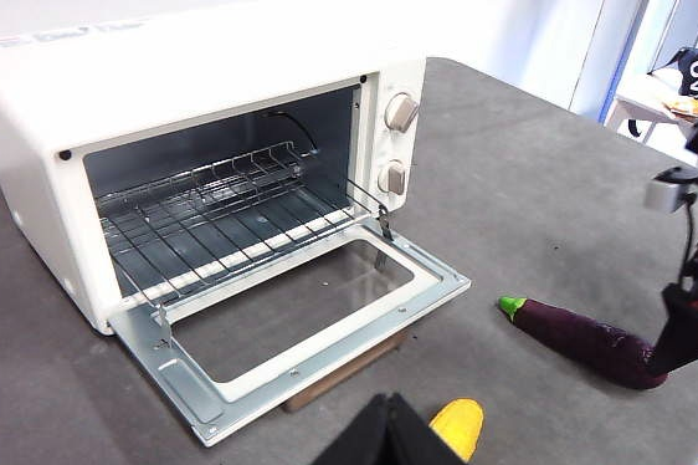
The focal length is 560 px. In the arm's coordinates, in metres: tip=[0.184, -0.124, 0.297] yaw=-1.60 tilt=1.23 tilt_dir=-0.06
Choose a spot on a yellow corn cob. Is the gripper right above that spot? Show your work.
Yellow corn cob: pixel (456, 423)
Where the gripper would land: below the picture
Gap right in the picture ≈ 0.073 m
Gap up in the picture ≈ 0.193 m
Picture right, in the arm's axes = (cos(yaw), sin(yaw)) = (cos(-1.60), sin(-1.60)) = (-0.029, -1.000)
Picture up, in the arm's axes = (-sin(yaw), cos(yaw)) = (1.000, -0.029)
Move = gap right × picture right + gap up × picture up = 0.073 × (-0.029, -1.000) + 0.193 × (1.000, -0.029) = (0.191, -0.079) m
Goal = tip + move = (0.184, -0.124) + (0.191, -0.079) = (0.375, -0.203) m
Distance to move = √(0.191² + (-0.079)²) = 0.207 m
Lined up (within 0.02 m)? 0.207 ≥ 0.02, so no
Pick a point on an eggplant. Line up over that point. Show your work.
Eggplant: pixel (619, 354)
Where the gripper would land: below the picture
Gap right in the picture ≈ 0.233 m
Gap up in the picture ≈ 0.285 m
Picture right, in the arm's axes = (cos(yaw), sin(yaw)) = (cos(-1.60), sin(-1.60)) = (-0.029, -1.000)
Picture up, in the arm's axes = (-sin(yaw), cos(yaw)) = (1.000, -0.029)
Move = gap right × picture right + gap up × picture up = 0.233 × (-0.029, -1.000) + 0.285 × (1.000, -0.029) = (0.278, -0.241) m
Goal = tip + move = (0.184, -0.124) + (0.278, -0.241) = (0.462, -0.365) m
Distance to move = √(0.278² + (-0.241)²) = 0.368 m
Lined up already (within 0.02 m)? 0.368 ≥ 0.02, so no
